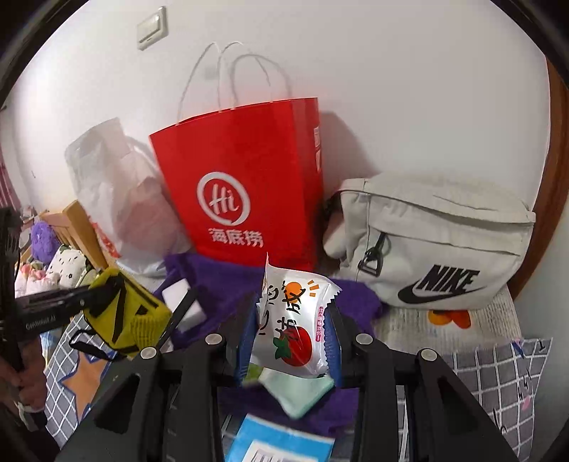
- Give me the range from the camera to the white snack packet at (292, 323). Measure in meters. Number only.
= 0.10
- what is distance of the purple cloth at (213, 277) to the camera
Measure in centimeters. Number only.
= 37
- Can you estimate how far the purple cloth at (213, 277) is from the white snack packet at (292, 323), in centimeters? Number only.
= 30
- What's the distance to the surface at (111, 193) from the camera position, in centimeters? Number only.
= 26
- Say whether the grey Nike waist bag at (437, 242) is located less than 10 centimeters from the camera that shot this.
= no
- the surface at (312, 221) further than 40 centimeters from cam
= no
